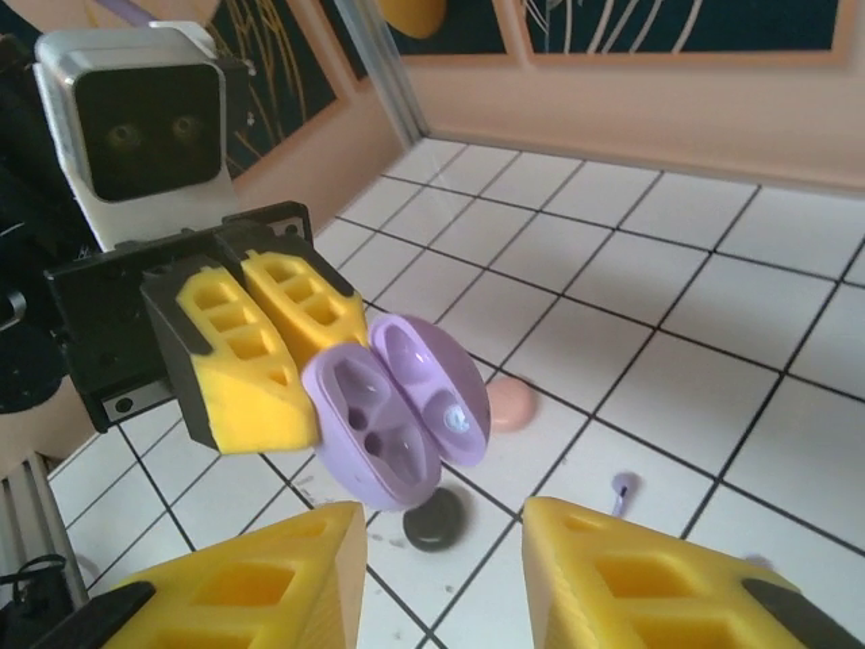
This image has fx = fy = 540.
Prompt: Would the hand remain short of the pink round disc seen at <511, 398> following a 490 millimetres forward move along its axis? Answer yes or no.
Response: No.

Prompt: left/right distance from the fingertips to the lid seen at <437, 375>
I need it in mm.
Response: About 1 millimetre left.

Prompt: Does the black round disc seen at <434, 526> lie closer than 140 millimetres to the tips of the claw? Answer yes or no.
Response: No.

Prompt: to reach the pink round disc seen at <511, 398> do the jaws go right? Answer yes or no.
Response: Yes.

Prompt: Along the gripper's forward direction, how far do the fingertips have left to the lid seen at <437, 375> (mm)?
Response: 54 millimetres or so.

